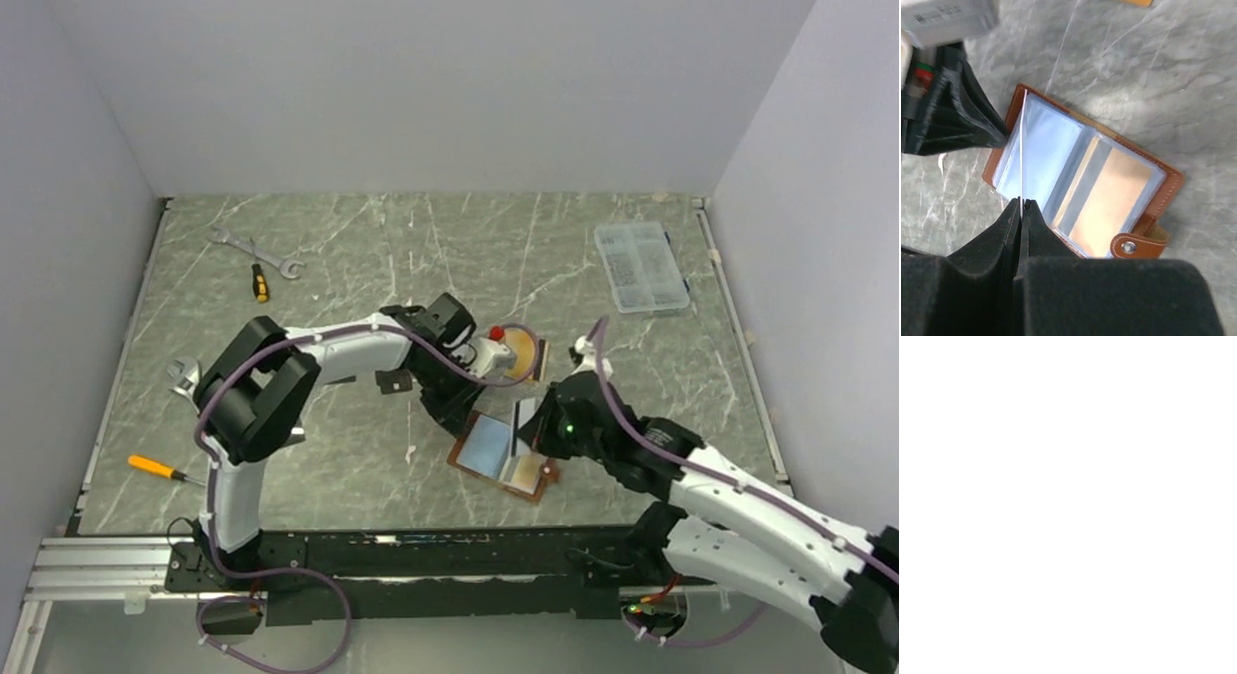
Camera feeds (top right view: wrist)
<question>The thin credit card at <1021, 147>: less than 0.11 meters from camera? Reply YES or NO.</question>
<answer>NO.</answer>
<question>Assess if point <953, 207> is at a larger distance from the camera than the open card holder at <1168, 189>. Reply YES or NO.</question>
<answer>YES.</answer>
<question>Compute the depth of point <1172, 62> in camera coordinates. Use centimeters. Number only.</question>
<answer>22.2</answer>
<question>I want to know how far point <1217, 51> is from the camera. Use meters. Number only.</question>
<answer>0.210</answer>
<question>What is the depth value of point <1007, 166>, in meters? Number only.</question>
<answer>0.276</answer>
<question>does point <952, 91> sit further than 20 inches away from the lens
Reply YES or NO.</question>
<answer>NO.</answer>
